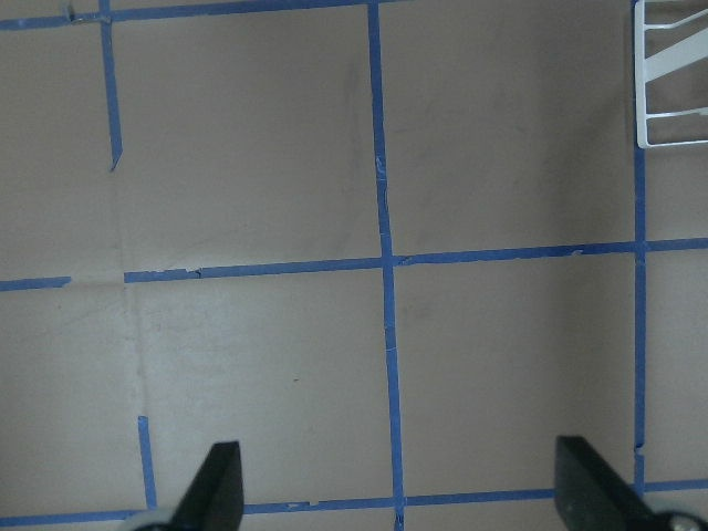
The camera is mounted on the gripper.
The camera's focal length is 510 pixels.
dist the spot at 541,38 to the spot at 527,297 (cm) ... 23.5
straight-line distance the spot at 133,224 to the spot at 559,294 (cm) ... 40.5
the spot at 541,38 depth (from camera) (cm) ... 46.1
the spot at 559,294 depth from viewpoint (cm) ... 48.5
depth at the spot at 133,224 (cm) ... 48.1
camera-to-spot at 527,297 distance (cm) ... 48.6
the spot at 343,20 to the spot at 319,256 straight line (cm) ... 21.3
